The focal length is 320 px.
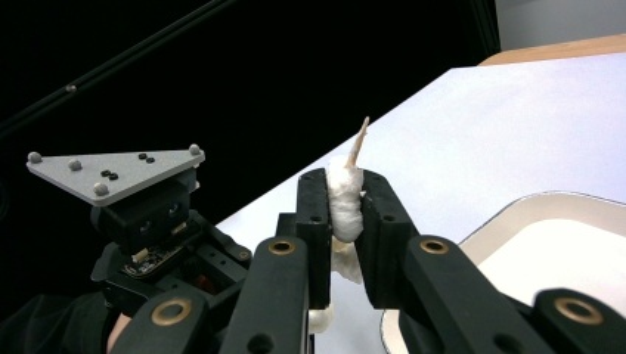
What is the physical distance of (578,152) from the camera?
0.250m

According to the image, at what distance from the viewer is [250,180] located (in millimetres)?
1119

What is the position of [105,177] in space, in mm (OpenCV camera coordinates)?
(-102, 1, 157)

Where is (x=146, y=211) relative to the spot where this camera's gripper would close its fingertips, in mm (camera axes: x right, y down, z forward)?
(-92, 11, 49)

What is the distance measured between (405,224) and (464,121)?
361mm

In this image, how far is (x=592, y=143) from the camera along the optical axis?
25.0cm

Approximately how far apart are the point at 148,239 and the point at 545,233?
9.39 inches

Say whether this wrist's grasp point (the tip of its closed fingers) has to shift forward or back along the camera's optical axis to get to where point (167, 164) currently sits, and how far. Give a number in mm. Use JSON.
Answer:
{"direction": "forward", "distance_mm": 59}

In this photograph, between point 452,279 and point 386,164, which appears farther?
point 386,164

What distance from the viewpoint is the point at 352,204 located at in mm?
98

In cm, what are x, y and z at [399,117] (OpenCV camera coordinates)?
(13.9, -9.5, 51.2)

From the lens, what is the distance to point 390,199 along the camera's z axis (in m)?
0.090

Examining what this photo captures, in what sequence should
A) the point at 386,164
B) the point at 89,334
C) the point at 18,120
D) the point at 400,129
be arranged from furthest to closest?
the point at 18,120
the point at 400,129
the point at 386,164
the point at 89,334

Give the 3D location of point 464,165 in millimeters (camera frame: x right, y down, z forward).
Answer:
(148, -10, 312)

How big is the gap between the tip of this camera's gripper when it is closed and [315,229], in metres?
0.036

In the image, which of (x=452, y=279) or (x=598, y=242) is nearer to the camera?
(x=452, y=279)

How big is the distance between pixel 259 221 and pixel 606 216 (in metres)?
0.357

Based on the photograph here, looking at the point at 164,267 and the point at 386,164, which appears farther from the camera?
the point at 386,164

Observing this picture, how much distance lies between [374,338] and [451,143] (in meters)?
0.241

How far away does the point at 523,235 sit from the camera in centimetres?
20.8

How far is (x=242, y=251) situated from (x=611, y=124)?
30.5 cm

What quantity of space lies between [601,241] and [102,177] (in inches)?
10.61

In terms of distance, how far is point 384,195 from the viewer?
92 mm

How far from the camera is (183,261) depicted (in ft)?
0.616

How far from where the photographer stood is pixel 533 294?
0.176m

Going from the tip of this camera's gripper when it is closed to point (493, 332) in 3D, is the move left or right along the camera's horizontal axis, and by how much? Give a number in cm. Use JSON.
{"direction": "right", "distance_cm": 1.8}

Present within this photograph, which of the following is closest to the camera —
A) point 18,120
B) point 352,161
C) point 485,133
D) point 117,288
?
point 352,161
